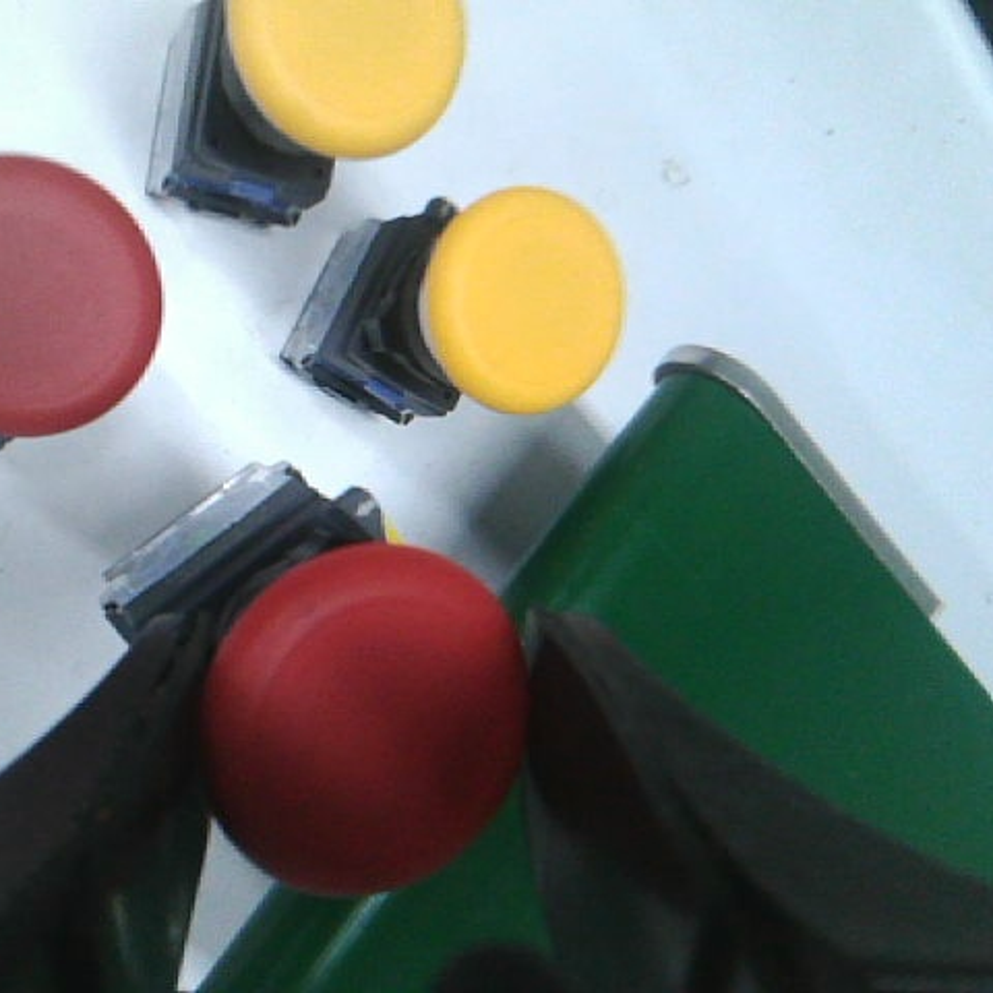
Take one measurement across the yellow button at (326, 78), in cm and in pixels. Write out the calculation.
True span ≈ 3.4 cm
Opposite edges: (243, 78), (456, 78)
Span in the image = 456 − 243 = 213 px
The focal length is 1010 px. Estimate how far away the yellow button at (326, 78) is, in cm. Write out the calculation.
Distance = focal length × true span ÷ span in the image = 1010 × 3.4 ÷ 213 = 16.1 cm
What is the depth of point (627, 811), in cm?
8.9
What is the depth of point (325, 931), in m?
0.170
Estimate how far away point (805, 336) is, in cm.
29.5
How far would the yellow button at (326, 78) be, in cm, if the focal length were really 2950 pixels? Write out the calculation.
Distance = focal length × true span ÷ span in the image = 2950 × 3.4 ÷ 213 = 47.1 cm
